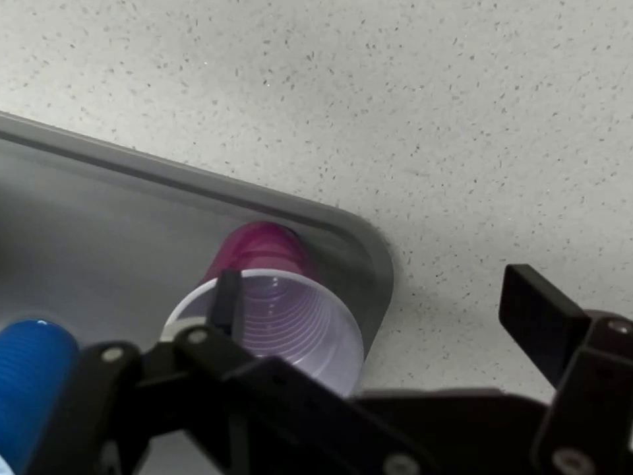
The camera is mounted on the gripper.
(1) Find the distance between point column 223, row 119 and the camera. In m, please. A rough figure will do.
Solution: I'd say 0.29 meters.
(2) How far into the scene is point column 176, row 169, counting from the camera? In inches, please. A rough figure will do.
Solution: The depth is 11 inches.
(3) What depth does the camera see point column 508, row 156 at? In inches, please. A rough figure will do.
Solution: Point column 508, row 156 sits about 13 inches away.
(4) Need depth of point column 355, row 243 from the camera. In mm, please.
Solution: The depth is 319 millimeters.
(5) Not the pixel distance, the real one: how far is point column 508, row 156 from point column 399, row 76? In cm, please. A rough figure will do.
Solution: The distance is about 9 centimeters.
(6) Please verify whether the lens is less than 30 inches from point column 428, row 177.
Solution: Yes
